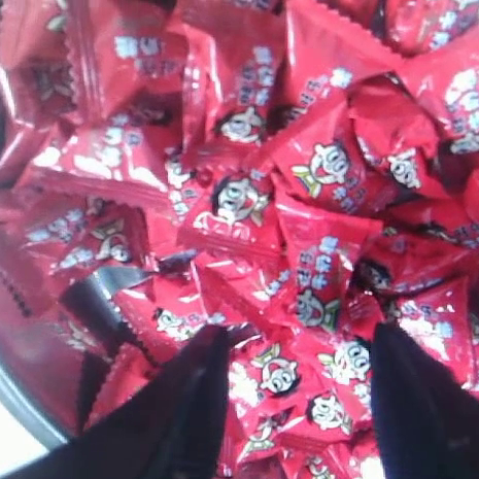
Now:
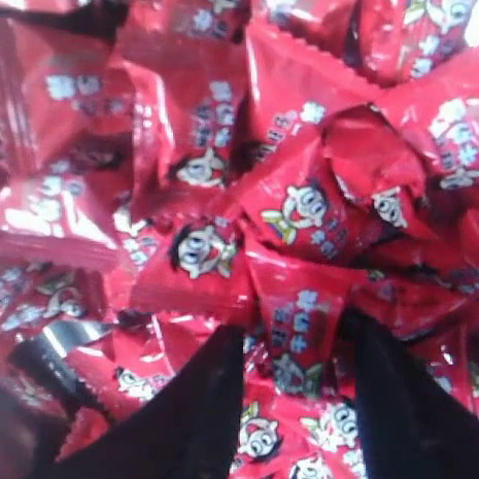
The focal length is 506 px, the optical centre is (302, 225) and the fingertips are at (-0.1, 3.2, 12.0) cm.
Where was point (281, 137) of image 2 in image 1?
[312, 100]
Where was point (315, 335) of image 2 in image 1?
[334, 275]
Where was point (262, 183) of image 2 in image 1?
[293, 141]
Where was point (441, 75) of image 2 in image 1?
[457, 47]
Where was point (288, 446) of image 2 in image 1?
[305, 384]
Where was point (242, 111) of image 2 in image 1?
[279, 75]
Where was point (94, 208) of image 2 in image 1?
[149, 157]
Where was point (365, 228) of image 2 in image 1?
[381, 189]
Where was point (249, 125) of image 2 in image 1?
[285, 88]
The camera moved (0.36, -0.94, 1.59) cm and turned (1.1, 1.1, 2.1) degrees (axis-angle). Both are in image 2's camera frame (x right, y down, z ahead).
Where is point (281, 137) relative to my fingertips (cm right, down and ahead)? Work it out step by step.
Same point in image 1: (312, 100)
Lens distortion: small
Without the rotation = (312, 100) rotated by (-1.1, -1.1, -2.1) degrees = (298, 110)
Shift in y = 110 - 137 = -27 px
Pixels from centre = 110 - 225 = -115 px
Depth = (focal length · move down - pixels from centre · move ahead) / shift = (506 · (-0.94) - (-115) · 1.59) / (-27) = (-475.64 - (-182.85)) / (-27) = -292.79 / (-27) = 10.8 cm
Right of the camera = (x - centre x) · depth / focal length = (281 - 302) · 10.8 / 506 = -0.4 cm
Down from the camera = (y - centre y) · depth / focal length = (137 - 225) · 10.8 / 506 = -1.9 cm
From the fingertips = (right, down, depth) - fingertips = (-0.4, -1.9, 10.8) - (-0.1, 3.2, 12.0) = (-0.3, -5.1, -1.2) cm
Between the fingers? no
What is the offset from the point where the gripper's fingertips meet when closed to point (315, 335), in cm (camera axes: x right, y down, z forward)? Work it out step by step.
Same point in image 1: (334, 275)
Lens distortion: small
Without the rotation = (334, 275) rotated by (-1.1, -1.1, -2.1) degrees = (326, 284)
Shift in y = 284 - 335 = -51 px
Pixels from centre = 284 - 225 = 59 px
Depth = (focal length · move down - pixels from centre · move ahead) / shift = (506 · (-0.94) - 59 · 1.59) / (-51) = (-475.64 - 93.81) / (-51) = -569.45 / (-51) = 11.2 cm
Right of the camera = (x - centre x) · depth / focal length = (315 - 302) · 11.2 / 506 = 0.3 cm
Down from the camera = (y - centre y) · depth / focal length = (335 - 225) · 11.2 / 506 = 2.4 cm
From the fingertips = (right, down, depth) - fingertips = (0.3, 2.4, 11.2) - (-0.1, 3.2, 12.0) = (0.4, -0.8, -0.8) cm
Between the fingers? yes
